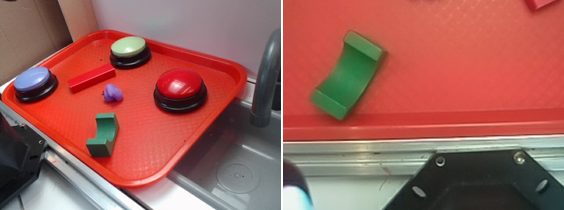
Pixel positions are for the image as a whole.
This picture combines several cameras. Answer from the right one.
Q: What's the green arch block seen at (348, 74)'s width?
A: The physical width of the green arch block seen at (348, 74) comes out to 2.9 cm.
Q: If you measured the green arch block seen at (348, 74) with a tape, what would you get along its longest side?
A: The estimate for the length of the green arch block seen at (348, 74) is 6.3 cm.
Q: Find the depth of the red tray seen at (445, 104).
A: In camera coordinates, the red tray seen at (445, 104) has a depth of 29.0 cm.
